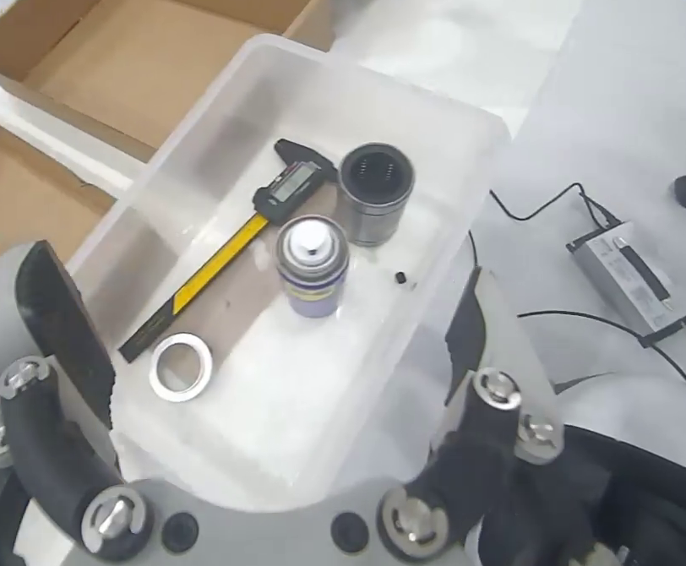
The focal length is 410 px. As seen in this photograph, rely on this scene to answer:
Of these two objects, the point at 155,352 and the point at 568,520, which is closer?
the point at 568,520

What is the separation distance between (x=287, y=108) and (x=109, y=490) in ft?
1.131

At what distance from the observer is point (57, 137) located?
0.368 metres

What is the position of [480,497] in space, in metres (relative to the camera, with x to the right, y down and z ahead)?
(0.023, 0.036, 0.076)

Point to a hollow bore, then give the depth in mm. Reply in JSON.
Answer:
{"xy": [376, 191], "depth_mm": 278}

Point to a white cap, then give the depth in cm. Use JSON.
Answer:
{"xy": [313, 238], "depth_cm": 21.6}

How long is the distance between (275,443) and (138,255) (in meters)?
0.167

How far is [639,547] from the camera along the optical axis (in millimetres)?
699

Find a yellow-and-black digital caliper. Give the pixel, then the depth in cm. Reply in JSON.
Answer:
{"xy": [238, 242], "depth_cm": 32.6}

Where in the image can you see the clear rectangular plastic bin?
[449,122]

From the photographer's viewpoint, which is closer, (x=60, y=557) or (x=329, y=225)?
(x=329, y=225)

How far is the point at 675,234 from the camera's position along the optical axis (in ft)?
3.722

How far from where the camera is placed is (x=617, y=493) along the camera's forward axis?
735mm

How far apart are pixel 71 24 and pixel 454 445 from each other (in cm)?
59.1

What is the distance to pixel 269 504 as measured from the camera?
0.279 meters

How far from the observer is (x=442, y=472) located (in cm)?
7.7

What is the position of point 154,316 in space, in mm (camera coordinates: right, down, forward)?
(-149, 28, 306)

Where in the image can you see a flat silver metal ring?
(181,365)

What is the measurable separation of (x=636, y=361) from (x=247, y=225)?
1.052 meters

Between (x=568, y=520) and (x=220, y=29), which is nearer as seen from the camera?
(x=568, y=520)

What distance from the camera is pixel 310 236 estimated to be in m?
0.217

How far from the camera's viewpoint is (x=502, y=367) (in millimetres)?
99
